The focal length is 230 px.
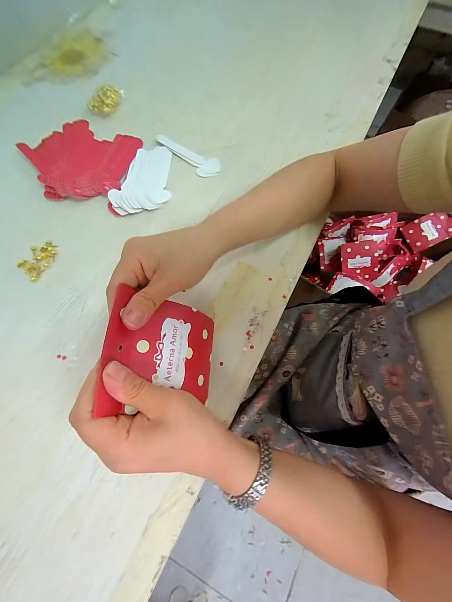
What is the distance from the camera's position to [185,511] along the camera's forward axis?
0.23 m

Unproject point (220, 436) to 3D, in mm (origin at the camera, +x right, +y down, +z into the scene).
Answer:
(-5, 112, 187)

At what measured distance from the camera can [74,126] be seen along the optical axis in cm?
40.9

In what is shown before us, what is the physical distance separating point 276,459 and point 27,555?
25.3 centimetres

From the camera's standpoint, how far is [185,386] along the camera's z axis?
209 millimetres

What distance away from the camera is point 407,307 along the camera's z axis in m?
0.24

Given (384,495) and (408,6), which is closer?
(384,495)

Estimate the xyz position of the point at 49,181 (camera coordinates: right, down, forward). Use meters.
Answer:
(-0.269, -0.183, 0.348)

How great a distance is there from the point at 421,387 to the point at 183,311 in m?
0.23

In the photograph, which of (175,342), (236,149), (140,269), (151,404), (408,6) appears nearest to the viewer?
(151,404)

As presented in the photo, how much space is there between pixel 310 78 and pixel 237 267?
2.174ft

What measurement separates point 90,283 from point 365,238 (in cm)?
74.5

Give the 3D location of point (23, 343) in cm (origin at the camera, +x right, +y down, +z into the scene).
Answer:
(-25.0, 5.2, 28.2)

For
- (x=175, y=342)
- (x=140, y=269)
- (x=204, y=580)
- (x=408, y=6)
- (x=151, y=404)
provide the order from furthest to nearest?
(x=204, y=580) > (x=408, y=6) > (x=175, y=342) > (x=140, y=269) > (x=151, y=404)

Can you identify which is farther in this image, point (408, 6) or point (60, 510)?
point (408, 6)

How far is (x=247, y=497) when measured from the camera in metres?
0.19

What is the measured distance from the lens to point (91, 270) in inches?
12.33

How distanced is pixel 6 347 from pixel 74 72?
563 mm

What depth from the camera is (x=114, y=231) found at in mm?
335

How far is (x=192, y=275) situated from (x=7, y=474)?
285 mm

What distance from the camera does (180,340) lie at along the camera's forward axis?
0.700 ft

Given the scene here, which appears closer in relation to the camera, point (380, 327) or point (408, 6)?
point (380, 327)

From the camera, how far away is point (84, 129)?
1.333ft
